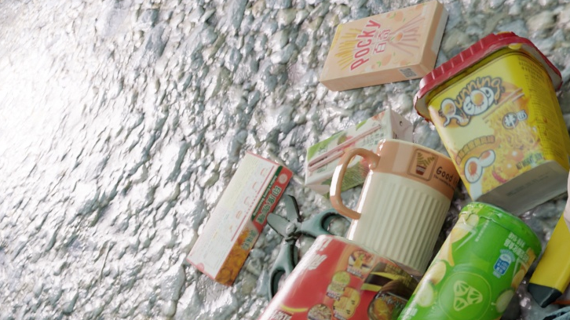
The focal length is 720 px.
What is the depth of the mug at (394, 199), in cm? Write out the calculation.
Edge pixels: (410, 142), (371, 251)
Physical span ≈ 10.7 cm
Apparent span = √((410 − 371)² + (251 − 142)²) = 116 px
Distance from the camera = focal length × physical span / apparent span = 720 × 10.7 / 116 = 66.4 cm
